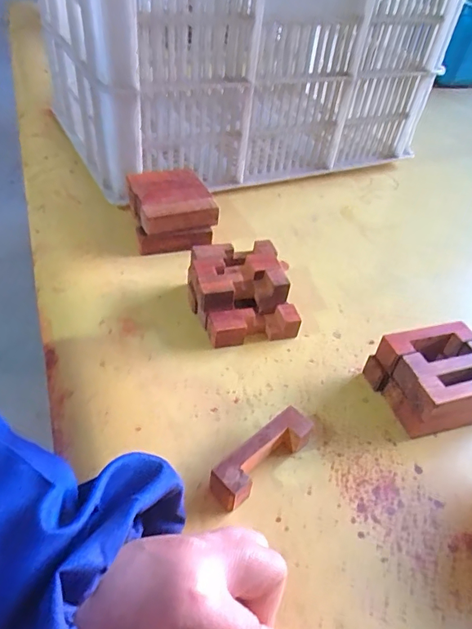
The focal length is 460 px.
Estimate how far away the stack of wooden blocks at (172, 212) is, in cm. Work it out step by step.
Edges: (131, 209), (219, 209)
Actual size ≈ 9.4 cm
Apparent size = 219 - 131 = 88 px
Distance from the camera = focal length * actual size / apparent size = 460 * 9.4 / 88 = 49.1 cm
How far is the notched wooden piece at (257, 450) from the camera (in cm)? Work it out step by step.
Edges: (214, 498), (303, 415)
Actual size ≈ 8.0 cm
Apparent size = sqrt((303 - 214)^2 + (498 - 415)^2) = 122 px
Distance from the camera = focal length * actual size / apparent size = 460 * 8.0 / 122 = 30.2 cm
